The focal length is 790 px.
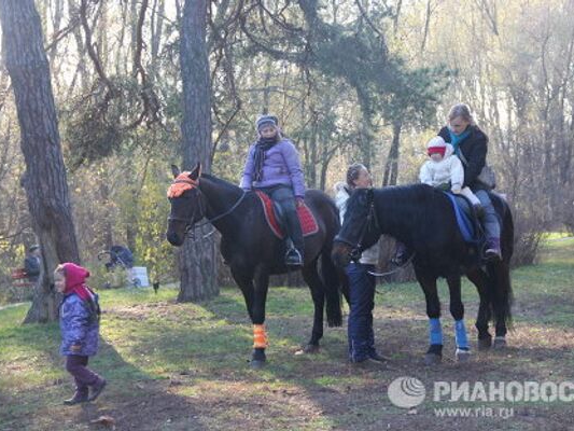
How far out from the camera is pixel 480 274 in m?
8.41

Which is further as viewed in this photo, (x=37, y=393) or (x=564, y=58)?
(x=564, y=58)

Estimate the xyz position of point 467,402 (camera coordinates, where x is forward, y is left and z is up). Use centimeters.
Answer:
(576, -132, -137)

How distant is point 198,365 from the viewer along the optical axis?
823 centimetres

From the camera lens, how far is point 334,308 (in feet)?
29.8

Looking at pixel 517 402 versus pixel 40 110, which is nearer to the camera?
pixel 517 402

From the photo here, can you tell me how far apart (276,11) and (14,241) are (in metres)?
14.7

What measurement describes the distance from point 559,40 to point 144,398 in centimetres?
3784

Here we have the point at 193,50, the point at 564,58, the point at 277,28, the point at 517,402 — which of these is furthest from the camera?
the point at 564,58

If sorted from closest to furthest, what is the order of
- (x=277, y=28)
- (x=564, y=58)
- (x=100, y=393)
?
1. (x=100, y=393)
2. (x=277, y=28)
3. (x=564, y=58)

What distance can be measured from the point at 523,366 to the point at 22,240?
2338 cm

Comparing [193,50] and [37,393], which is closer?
[37,393]

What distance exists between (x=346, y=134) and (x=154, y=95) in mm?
7041

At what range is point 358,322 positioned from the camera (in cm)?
760

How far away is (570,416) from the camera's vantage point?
5203mm

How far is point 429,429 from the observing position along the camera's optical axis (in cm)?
514

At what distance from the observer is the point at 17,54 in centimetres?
1121

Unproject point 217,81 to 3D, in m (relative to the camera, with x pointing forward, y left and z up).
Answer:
(17.33, 1.53, 2.93)

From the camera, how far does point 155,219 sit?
847 inches

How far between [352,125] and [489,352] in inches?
595

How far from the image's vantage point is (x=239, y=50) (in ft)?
59.0

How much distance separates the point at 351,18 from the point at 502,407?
1988cm

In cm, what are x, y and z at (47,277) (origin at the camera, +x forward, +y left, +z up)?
(1170, 352, -91)
